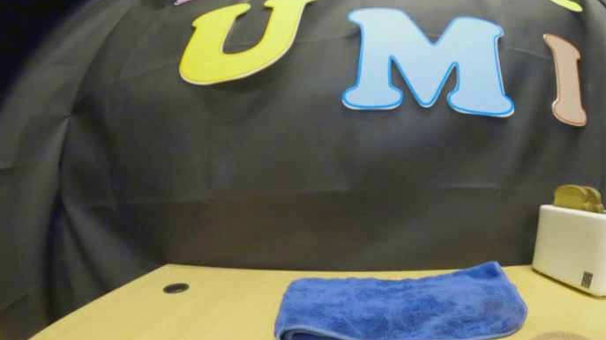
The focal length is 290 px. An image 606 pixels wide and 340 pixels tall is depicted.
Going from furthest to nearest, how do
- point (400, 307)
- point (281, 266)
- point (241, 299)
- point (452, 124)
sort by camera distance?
point (281, 266)
point (452, 124)
point (241, 299)
point (400, 307)

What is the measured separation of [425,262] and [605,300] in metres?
0.370

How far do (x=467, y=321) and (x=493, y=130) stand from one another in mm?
434

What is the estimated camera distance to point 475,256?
1.604 feet

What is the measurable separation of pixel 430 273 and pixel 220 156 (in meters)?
0.510

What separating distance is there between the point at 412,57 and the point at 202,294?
0.641m

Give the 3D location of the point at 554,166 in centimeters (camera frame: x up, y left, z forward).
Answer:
(4.3, -53.1, 44.9)

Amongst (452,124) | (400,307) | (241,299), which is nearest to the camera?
(400,307)

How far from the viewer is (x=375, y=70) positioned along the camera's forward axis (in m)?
0.532

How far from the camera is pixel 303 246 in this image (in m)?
0.557

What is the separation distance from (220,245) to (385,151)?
1.329ft

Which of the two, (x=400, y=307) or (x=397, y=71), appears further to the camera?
(x=397, y=71)

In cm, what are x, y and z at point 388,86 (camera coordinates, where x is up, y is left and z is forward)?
(19.2, -15.2, 52.8)

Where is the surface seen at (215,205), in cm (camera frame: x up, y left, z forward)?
(-7.5, 18.9, 58.8)

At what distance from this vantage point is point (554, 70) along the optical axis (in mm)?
440

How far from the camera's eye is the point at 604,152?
401 mm

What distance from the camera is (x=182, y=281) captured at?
522 mm

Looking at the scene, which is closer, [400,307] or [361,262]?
[400,307]

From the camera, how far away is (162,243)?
2.034 ft

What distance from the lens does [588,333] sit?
14.0 centimetres

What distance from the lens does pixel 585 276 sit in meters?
0.256

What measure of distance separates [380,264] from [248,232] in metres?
0.284
